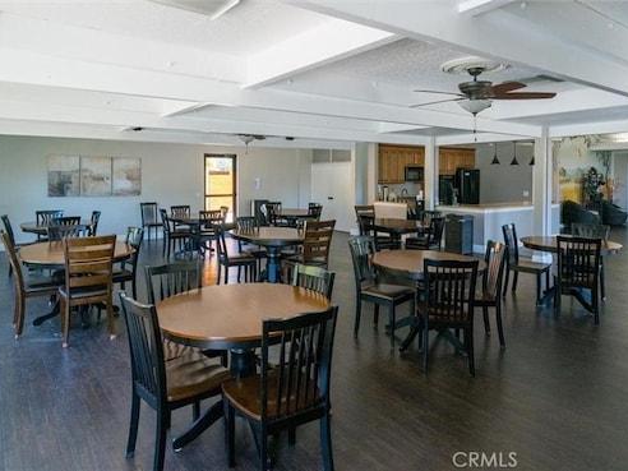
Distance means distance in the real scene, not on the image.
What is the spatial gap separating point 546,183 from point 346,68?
5.30m

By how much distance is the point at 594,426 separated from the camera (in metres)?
2.82

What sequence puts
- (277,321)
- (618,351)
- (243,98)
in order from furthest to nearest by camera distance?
(243,98) > (618,351) > (277,321)

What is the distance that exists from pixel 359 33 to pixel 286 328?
201cm

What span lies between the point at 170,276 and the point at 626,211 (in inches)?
655

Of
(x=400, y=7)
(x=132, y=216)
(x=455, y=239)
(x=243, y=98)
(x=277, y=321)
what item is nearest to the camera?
(x=277, y=321)

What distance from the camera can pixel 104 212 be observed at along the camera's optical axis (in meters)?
10.6

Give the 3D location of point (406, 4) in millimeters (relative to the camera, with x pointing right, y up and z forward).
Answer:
(484, 1212, 2503)

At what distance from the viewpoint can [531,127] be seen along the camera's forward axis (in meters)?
8.16

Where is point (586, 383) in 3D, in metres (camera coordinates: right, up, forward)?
(1.94, -1.05, 3.42)

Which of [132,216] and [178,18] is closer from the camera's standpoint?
[178,18]

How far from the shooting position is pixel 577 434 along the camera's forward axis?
2.73 m

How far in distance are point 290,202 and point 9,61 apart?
10.0 m

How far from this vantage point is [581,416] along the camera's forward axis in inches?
116

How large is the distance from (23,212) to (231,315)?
9.07 metres

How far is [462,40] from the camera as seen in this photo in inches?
110

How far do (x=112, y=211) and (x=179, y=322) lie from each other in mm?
9188

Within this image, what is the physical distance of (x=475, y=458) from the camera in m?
2.51

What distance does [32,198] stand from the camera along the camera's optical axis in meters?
9.73

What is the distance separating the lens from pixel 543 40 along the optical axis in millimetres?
3332

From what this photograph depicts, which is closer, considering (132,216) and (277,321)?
(277,321)

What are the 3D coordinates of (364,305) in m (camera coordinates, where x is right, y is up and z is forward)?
(0.57, -0.80, 5.45)

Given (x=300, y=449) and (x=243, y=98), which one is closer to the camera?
(x=300, y=449)
